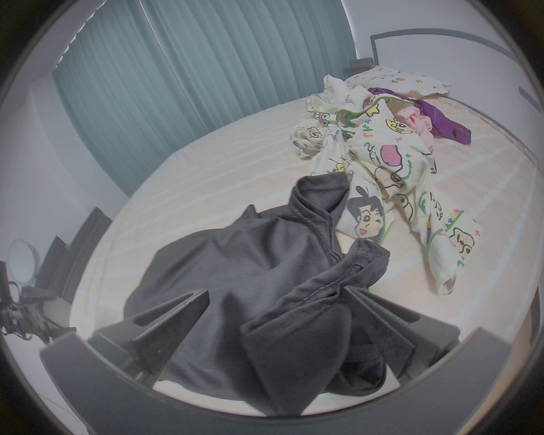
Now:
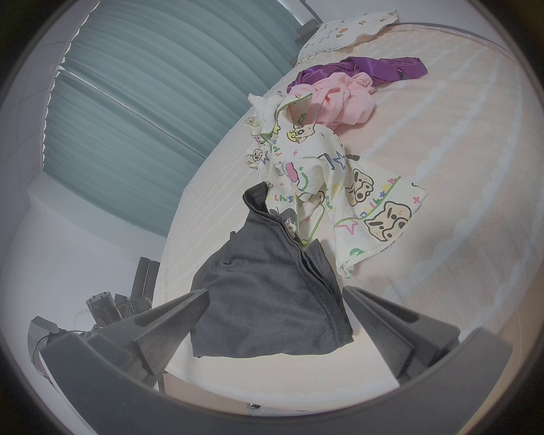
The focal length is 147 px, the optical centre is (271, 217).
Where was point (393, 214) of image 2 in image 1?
[461, 240]
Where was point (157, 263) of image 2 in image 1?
[109, 220]
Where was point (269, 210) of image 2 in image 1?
[354, 190]
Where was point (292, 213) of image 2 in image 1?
[378, 204]
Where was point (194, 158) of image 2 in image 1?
[197, 128]
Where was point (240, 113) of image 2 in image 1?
[263, 106]
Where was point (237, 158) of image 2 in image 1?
[258, 138]
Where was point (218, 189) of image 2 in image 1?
[223, 159]
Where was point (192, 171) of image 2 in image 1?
[188, 141]
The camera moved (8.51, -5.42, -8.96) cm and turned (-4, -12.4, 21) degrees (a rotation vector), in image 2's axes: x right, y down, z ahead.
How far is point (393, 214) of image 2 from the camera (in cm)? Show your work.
In image 1: (461, 240)
Lens distortion: too large to triangulate
Depth ≈ 12.6 cm
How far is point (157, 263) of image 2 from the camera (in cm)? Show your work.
In image 1: (109, 220)
Lens distortion: too large to triangulate
Depth ≈ 185.6 cm
